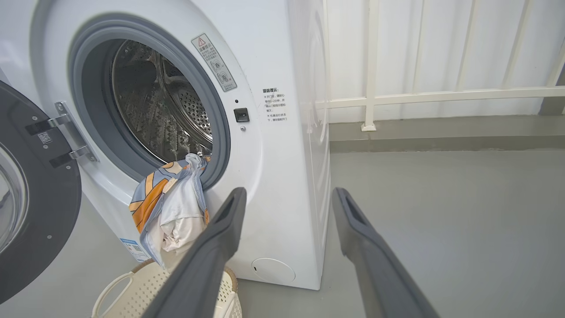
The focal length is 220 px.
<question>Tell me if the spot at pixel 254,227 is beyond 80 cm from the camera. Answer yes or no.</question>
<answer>no</answer>
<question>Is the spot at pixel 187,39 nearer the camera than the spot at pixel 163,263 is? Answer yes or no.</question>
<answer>yes</answer>
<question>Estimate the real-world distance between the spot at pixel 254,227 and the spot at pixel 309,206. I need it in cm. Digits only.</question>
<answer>12.7</answer>
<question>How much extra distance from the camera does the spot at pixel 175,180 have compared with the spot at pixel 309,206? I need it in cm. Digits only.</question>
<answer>6.4</answer>
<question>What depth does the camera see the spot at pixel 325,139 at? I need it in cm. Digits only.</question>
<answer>59.3</answer>
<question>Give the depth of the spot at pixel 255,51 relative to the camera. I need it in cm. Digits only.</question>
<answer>26.0</answer>
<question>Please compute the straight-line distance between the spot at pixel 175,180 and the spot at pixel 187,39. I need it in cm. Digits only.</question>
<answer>26.5</answer>
